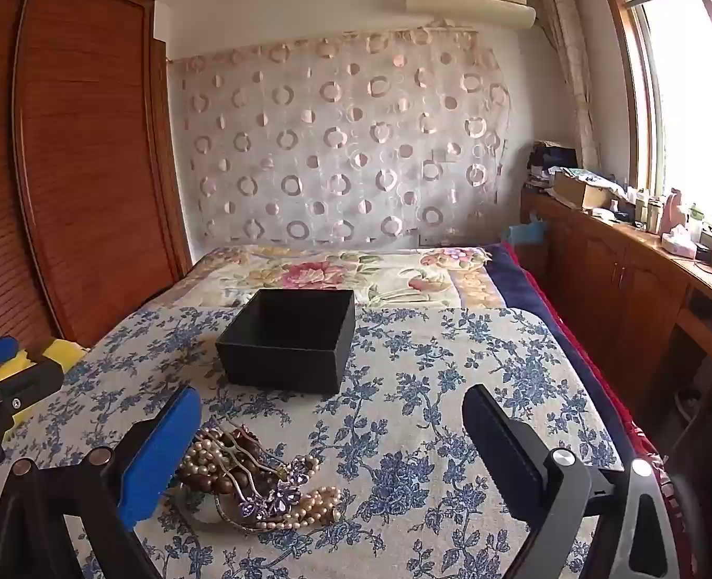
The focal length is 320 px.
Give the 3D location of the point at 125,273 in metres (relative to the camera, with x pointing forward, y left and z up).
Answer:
(1.012, 0.880, 0.068)

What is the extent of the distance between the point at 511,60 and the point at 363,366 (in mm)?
2341

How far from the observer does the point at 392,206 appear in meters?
2.135

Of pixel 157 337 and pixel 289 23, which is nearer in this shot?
pixel 157 337

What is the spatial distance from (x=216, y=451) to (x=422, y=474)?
16.9cm

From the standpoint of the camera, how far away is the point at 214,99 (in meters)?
1.825

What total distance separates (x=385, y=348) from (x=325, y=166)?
1.890 metres

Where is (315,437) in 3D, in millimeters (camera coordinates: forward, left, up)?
(264, 34, -131)

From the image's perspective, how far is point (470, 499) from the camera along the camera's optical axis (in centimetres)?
19.6

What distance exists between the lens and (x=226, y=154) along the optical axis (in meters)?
2.001

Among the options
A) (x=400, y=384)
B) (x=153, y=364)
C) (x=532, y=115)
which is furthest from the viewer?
(x=532, y=115)

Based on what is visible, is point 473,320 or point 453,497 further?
point 473,320

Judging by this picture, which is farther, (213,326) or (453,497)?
(213,326)

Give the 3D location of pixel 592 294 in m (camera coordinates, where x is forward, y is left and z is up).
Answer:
(1.268, -1.165, -0.013)

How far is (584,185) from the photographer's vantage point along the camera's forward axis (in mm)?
1277

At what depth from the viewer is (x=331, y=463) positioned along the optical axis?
0.782 ft

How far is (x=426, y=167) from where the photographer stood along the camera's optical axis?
2.000 metres

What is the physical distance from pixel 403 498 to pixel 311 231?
2.130 m

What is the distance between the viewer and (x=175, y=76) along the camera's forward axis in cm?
172.3

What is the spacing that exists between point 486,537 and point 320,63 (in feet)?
7.534

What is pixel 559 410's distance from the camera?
0.262m

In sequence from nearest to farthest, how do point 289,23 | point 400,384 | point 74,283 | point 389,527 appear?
point 389,527 < point 400,384 < point 74,283 < point 289,23

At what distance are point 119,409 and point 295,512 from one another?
0.247 metres
